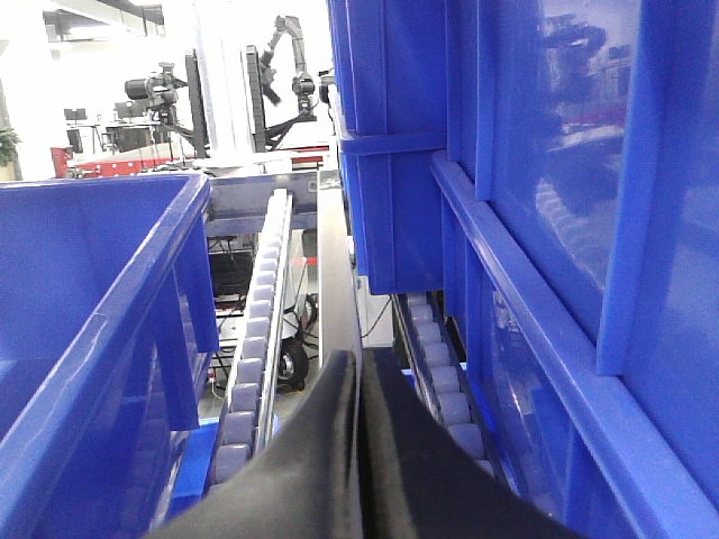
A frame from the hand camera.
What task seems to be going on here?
Handling plastic bins on roller tracks
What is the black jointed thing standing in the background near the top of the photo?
It is a robot arm.
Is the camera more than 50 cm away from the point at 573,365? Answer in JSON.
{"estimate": false}
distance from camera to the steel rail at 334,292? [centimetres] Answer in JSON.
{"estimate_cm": 57.2}
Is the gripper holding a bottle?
No, there is no bottle in the gripper.
